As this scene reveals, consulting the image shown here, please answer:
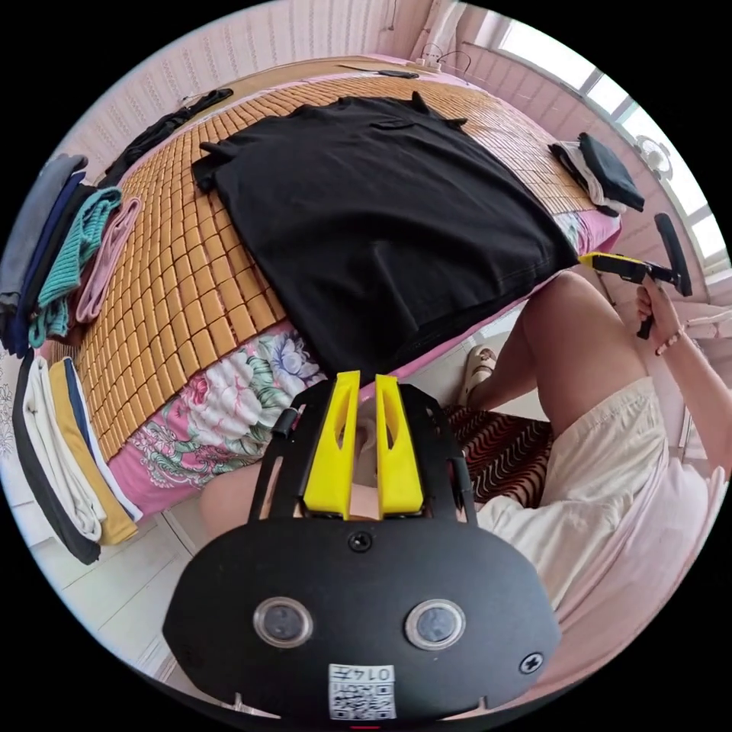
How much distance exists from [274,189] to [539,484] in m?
0.55

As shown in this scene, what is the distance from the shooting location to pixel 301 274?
0.21 m

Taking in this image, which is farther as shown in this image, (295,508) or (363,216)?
(363,216)

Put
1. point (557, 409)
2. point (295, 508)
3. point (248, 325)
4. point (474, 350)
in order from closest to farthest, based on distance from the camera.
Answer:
point (295, 508) → point (248, 325) → point (557, 409) → point (474, 350)

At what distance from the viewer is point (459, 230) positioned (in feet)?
0.74

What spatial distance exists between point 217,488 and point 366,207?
0.39m

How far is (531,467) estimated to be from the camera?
0.24 m

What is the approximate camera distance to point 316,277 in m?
0.21

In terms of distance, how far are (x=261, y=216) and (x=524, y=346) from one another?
1.701ft

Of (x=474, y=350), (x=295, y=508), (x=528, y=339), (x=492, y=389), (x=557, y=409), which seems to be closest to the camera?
(x=295, y=508)

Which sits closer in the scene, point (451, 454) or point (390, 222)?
point (451, 454)

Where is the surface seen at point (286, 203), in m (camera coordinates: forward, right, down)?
(0.214, -0.106, -0.218)

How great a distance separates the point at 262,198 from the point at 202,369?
9.33 inches

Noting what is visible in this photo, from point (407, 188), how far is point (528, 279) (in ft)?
0.70

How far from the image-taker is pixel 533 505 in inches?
8.05

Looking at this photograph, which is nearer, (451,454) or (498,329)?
(451,454)

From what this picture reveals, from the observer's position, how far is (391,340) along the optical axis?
220 mm

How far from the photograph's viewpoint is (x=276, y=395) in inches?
8.05

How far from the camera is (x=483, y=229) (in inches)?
9.05

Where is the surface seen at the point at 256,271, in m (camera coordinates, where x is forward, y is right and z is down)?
(0.210, -0.129, -0.117)

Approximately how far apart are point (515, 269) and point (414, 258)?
0.16 m

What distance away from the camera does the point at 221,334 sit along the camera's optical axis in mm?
197

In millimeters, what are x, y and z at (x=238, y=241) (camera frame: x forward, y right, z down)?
(210, -164, -165)
